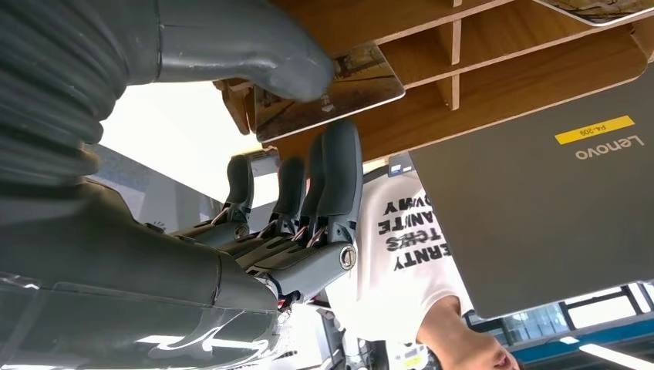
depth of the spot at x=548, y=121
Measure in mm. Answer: 338 mm.
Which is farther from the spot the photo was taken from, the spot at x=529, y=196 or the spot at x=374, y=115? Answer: The spot at x=529, y=196.
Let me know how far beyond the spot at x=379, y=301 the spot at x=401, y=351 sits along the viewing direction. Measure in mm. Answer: 973 mm.
